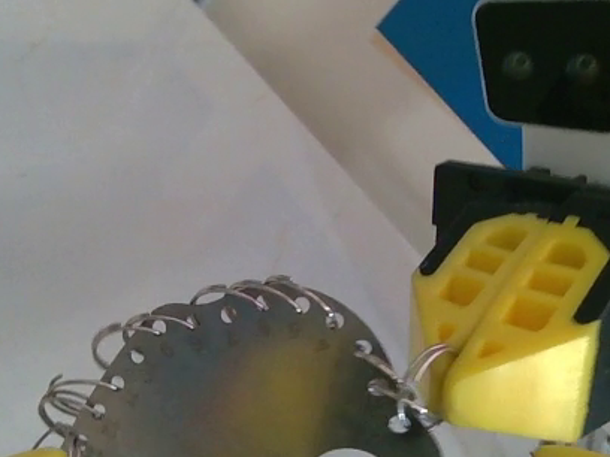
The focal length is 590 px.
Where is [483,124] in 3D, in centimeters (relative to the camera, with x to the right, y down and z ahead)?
(20.9, -12.1, 70.1)

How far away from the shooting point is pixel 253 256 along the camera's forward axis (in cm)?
51.1

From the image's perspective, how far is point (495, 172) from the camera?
0.204 m

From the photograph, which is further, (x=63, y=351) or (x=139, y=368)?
(x=63, y=351)

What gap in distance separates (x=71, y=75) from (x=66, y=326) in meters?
0.258

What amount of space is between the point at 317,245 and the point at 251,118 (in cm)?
17.8

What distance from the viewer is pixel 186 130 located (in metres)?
0.570

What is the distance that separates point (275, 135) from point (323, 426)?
1.838ft

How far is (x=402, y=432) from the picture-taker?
0.463ft

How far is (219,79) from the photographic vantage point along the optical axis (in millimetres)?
674

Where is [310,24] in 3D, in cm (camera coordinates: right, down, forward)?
(0.6, -26.2, 77.1)

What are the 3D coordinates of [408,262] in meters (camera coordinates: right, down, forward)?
(0.120, 0.039, 0.681)

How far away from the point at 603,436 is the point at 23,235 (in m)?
0.685

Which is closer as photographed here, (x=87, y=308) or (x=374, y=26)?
(x=87, y=308)

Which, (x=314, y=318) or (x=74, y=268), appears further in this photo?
(x=74, y=268)

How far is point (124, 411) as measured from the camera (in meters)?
0.125

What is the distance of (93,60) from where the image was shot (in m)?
0.549

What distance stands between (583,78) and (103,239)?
0.339 meters

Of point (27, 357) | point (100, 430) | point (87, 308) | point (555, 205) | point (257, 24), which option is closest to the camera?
point (100, 430)

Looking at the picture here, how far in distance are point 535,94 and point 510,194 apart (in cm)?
3.7

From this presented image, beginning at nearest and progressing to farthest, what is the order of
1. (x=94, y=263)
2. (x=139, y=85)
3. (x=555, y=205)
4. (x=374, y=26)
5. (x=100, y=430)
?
(x=100, y=430), (x=555, y=205), (x=94, y=263), (x=139, y=85), (x=374, y=26)

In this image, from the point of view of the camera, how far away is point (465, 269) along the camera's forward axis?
0.544ft

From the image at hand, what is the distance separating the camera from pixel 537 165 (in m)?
0.209
